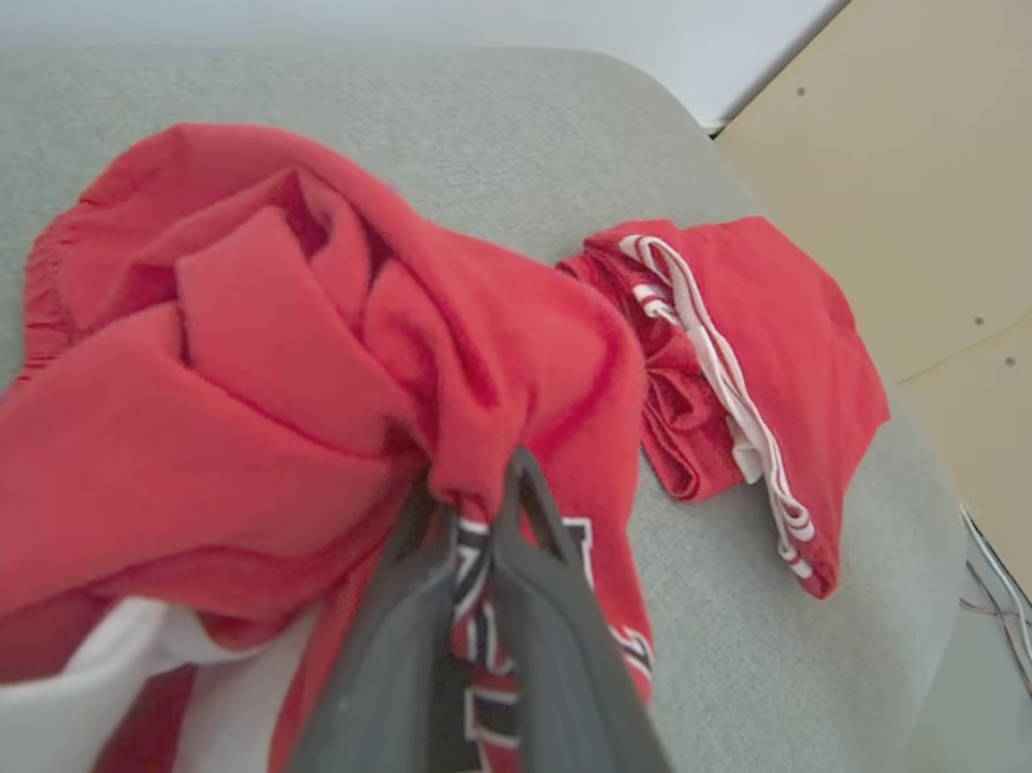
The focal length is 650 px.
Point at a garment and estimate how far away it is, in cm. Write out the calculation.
Pixel: (767, 401)
Edge pixels: (678, 228), (837, 578)
Size in pixels = √((837 − 678)² + (578 − 228)²) = 384 px
Real size ≈ 18.9 cm
Distance = focal length × real size / size in pixels = 650 × 18.9 / 384 = 32.0 cm
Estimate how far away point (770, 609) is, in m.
0.298
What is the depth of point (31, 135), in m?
0.239
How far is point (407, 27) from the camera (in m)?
0.557
